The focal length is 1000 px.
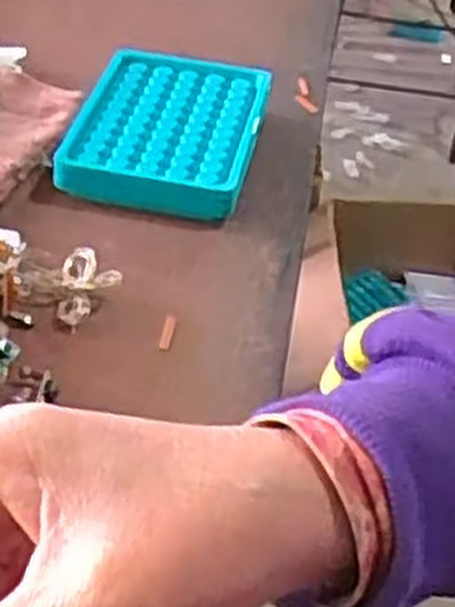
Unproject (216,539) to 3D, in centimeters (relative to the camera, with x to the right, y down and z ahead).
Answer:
(-0.3, 5.3, 22.8)

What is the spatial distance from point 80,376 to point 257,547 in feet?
0.664

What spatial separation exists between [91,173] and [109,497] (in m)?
0.300

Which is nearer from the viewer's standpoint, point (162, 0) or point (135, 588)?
point (135, 588)

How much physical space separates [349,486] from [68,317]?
0.719 feet

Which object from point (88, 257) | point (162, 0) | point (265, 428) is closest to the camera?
point (265, 428)

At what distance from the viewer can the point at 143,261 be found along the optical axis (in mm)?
483

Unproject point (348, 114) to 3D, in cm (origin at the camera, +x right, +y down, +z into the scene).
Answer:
(25.0, -39.3, 207.3)

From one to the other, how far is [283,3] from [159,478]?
24.02 inches

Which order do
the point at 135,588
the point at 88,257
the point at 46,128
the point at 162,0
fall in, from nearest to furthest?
1. the point at 135,588
2. the point at 88,257
3. the point at 46,128
4. the point at 162,0

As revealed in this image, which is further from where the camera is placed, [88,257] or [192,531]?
[88,257]

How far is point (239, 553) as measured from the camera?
231mm

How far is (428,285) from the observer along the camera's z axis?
61.87 inches

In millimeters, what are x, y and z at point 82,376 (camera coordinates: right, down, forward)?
(-62, 31, 422)

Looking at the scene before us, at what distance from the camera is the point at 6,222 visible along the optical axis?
1.627ft

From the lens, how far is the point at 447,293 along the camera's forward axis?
1.565 m

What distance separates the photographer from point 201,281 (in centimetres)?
47.7

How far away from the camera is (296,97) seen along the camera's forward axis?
0.630 metres

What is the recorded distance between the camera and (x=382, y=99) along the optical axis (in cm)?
205.8

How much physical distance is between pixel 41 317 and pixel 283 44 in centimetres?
37.7

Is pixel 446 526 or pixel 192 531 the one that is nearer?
pixel 192 531

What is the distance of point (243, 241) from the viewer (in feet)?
1.657

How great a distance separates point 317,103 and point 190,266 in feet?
0.635
